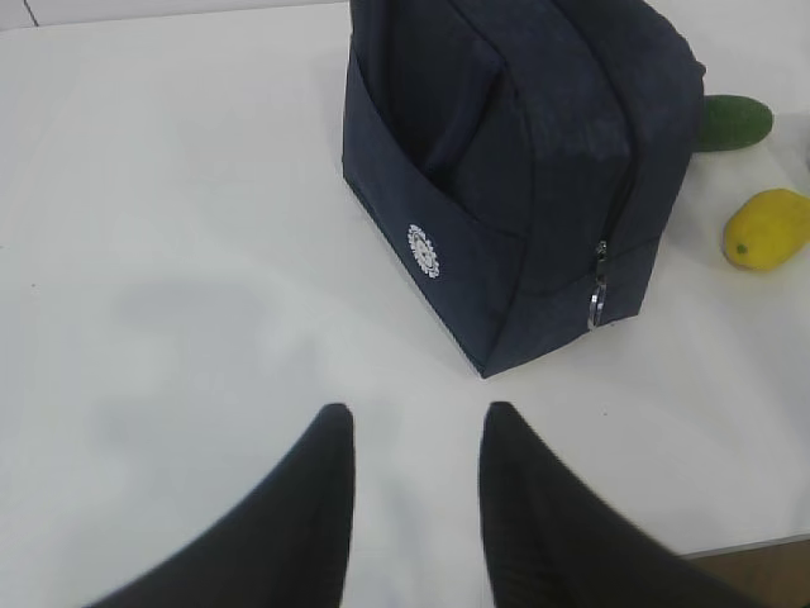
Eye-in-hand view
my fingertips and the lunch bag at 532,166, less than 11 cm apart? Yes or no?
No
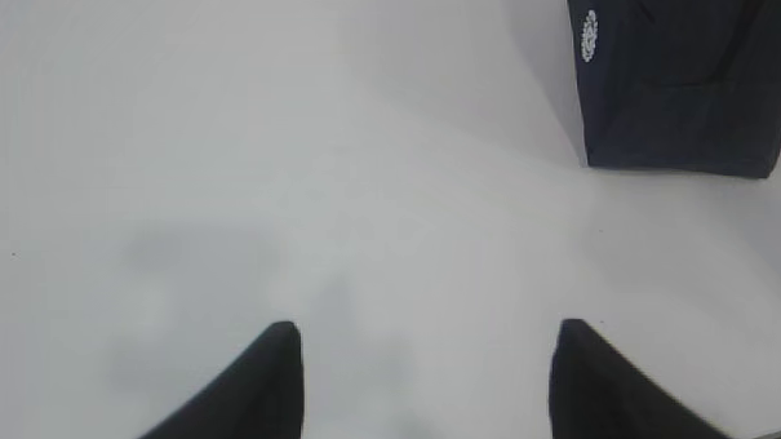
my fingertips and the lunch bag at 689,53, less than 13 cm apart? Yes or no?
No
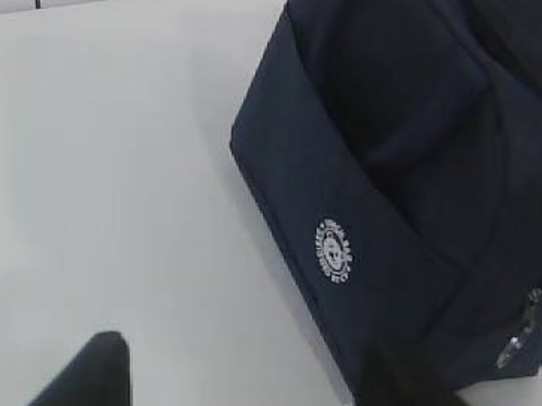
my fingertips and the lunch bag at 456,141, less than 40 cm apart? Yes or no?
Yes
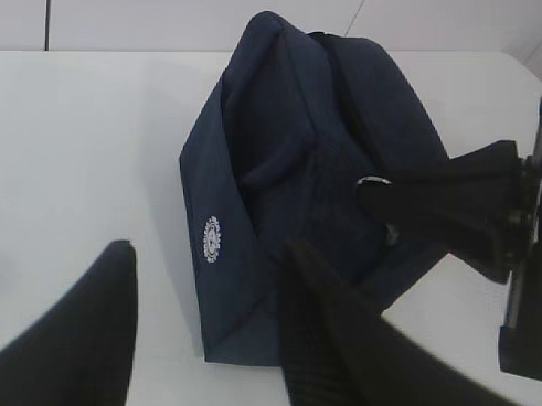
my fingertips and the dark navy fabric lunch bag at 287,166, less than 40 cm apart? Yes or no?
Yes
